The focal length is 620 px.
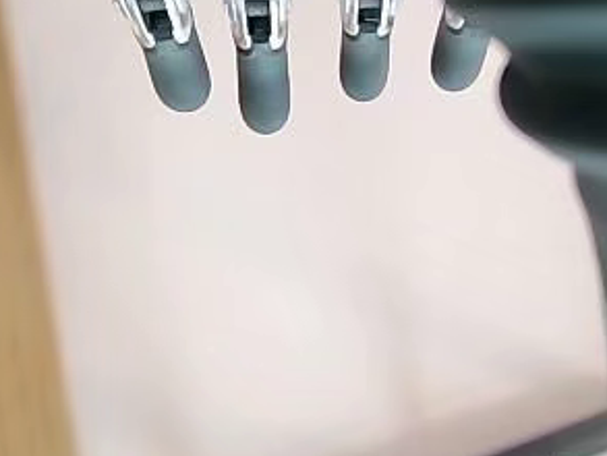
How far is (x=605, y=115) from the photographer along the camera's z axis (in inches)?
1.97

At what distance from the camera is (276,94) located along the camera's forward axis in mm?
148

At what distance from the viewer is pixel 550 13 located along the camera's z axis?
0.048 metres

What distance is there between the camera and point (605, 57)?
0.048 m
